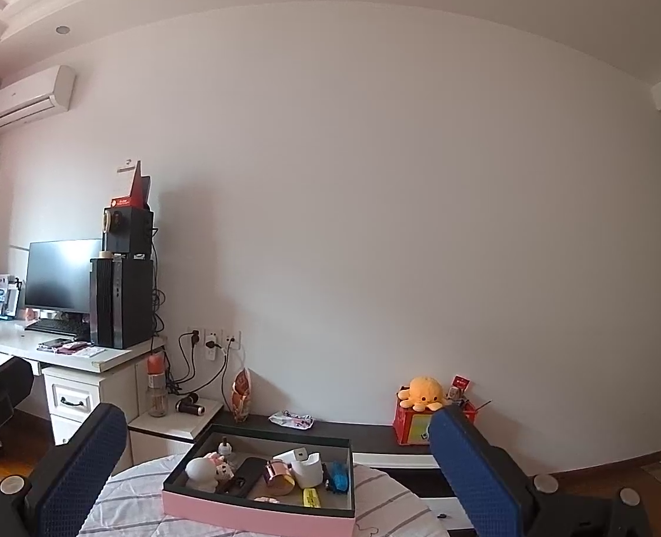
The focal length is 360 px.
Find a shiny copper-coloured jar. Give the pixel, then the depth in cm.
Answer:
(278, 476), 50.9 cm

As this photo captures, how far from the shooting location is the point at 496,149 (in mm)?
1611

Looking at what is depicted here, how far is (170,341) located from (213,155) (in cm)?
91.5

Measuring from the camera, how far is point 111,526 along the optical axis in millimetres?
337

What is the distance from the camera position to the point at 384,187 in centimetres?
160.3

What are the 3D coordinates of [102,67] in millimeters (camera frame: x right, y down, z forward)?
(-1321, -1296, 1650)

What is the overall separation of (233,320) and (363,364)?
614 millimetres

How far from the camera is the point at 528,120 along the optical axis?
1.618 m

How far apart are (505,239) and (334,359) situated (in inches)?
38.83

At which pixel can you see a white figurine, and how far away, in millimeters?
(203, 470), 466 millimeters

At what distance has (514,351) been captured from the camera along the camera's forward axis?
1.568m

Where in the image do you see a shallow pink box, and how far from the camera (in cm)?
[253, 514], 40.7 cm

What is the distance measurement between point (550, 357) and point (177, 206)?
198.6 cm

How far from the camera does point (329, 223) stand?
5.236 ft

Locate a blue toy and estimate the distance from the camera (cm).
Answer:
(339, 476), 54.6 cm

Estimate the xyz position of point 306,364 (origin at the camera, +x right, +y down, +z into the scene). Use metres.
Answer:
(-0.104, 0.427, 1.572)

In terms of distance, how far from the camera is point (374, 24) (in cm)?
164.0

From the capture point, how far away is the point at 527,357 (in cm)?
156.7
